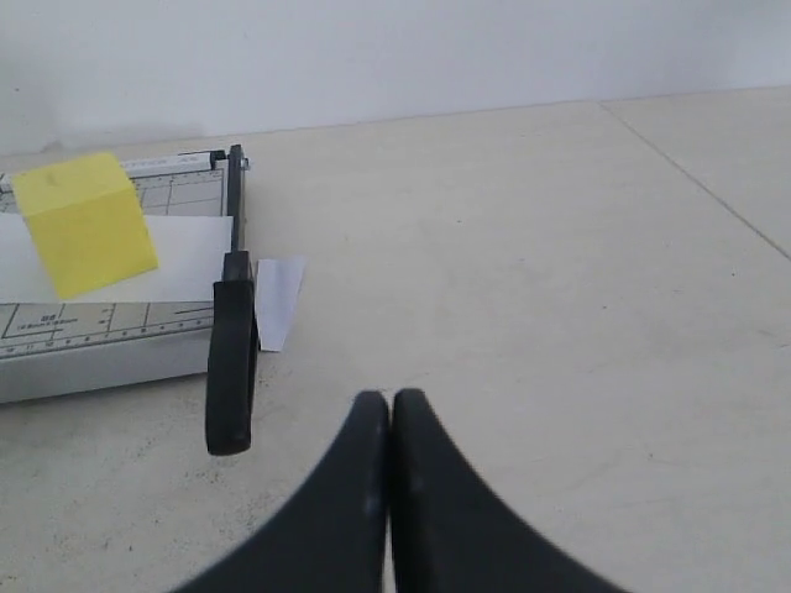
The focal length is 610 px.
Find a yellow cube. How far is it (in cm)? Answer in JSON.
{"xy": [78, 204], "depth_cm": 34.8}
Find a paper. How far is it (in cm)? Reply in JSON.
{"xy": [190, 243], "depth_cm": 41.5}
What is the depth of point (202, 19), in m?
0.570
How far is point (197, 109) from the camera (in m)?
0.622
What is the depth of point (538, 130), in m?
0.628
